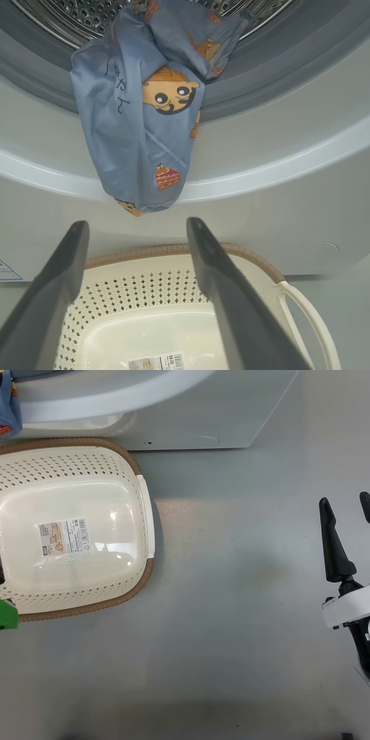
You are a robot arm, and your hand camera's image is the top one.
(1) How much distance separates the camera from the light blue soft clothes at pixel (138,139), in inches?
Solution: ~7.1 inches
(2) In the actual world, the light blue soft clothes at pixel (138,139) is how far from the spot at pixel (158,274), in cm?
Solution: ~20.3 centimeters
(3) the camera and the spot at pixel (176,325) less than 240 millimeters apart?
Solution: no
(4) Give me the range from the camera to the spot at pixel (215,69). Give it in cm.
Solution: ~21.4 centimeters
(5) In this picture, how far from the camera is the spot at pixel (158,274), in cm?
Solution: ~31.9 centimeters
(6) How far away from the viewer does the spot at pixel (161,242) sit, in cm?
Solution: ~29.5 centimeters
